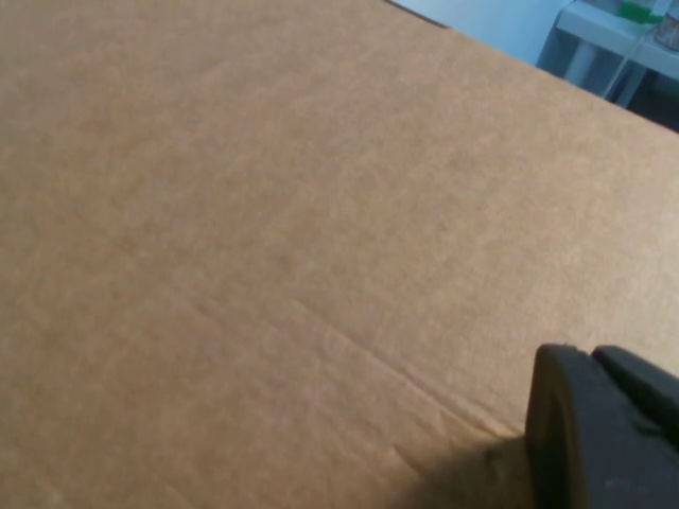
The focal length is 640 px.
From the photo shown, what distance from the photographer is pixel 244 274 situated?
17.3 centimetres

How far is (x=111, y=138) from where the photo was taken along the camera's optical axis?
0.203 meters

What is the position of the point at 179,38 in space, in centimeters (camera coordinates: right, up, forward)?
(-6.4, 8.7, 25.6)

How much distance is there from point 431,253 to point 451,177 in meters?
0.042

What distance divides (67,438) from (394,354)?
7.6 cm

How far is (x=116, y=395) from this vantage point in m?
0.140

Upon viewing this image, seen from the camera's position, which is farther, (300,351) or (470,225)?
(470,225)

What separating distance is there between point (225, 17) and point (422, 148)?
110mm

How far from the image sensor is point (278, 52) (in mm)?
264

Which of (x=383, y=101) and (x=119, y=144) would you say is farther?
(x=383, y=101)

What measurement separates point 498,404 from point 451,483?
2.6cm

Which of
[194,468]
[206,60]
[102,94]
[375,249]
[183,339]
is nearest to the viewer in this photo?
[194,468]

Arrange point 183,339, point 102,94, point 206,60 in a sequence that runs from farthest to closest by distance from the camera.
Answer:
point 206,60 > point 102,94 > point 183,339

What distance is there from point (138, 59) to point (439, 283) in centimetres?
14.2

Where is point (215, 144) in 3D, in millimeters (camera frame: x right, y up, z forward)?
(-41, 38, 211)

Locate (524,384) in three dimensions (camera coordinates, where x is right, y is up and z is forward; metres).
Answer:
(0.046, -0.031, 0.164)

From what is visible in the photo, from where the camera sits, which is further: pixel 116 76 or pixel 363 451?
pixel 116 76

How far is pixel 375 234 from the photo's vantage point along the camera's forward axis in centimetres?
19.5

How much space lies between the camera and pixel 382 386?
0.155 m

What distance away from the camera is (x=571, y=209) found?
22.2cm

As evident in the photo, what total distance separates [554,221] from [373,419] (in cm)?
10.5

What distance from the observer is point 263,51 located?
0.262 meters

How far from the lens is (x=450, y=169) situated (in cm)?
22.7
